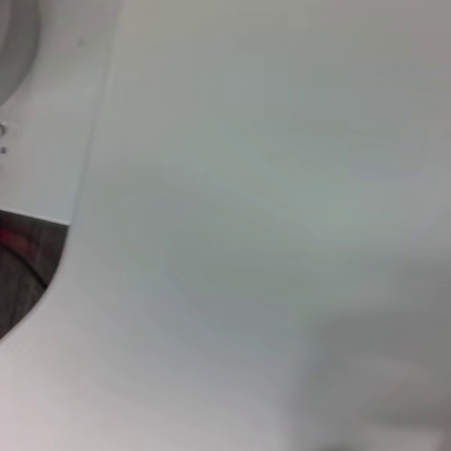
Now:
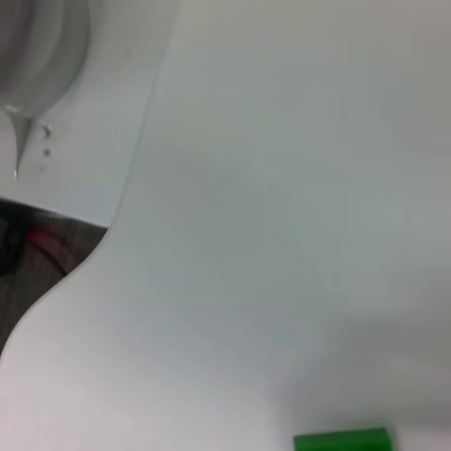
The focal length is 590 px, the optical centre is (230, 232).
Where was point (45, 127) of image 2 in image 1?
[0, 123]
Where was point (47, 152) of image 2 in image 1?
[3, 150]
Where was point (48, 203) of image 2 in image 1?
[9, 204]
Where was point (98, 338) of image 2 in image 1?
[55, 391]
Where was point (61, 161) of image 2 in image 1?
[20, 159]
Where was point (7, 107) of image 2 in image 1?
out of view
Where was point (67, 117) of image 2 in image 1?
[23, 113]
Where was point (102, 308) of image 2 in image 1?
[58, 359]
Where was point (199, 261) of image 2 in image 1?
[161, 300]
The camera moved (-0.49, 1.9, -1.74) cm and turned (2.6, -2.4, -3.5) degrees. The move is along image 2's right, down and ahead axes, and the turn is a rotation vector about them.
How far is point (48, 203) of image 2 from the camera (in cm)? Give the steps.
Same point in image 1: (9, 204)
Lens distortion: small
Corrected for the turn = (9, 204) rotated by (-2.6, 2.4, 3.5) degrees = (38, 219)
Parallax in y = 219 - 203 = 16 px
Pixels from centre = 219 - 232 = -13 px
Depth = (focal length * move down - pixels from centre * move ahead) / parallax = (590 * 1.9 - (-13) * (-1.74)) / 16 = (1121 - 22.62) / 16 = 1098.38 / 16 = 68.6 cm
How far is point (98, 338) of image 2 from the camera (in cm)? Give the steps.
Same point in image 1: (55, 391)
Lens distortion: small
Corrected for the turn = (55, 391) rotated by (-2.6, 2.4, 3.5) degrees = (69, 408)
Parallax in y = 408 - 338 = 70 px
Pixels from centre = 408 - 232 = 176 px
Depth = (focal length * move down - pixels from centre * move ahead) / parallax = (590 * 1.9 - 176 * (-1.74)) / 70 = (1121 - (-306.24)) / 70 = 1427.24 / 70 = 20.4 cm
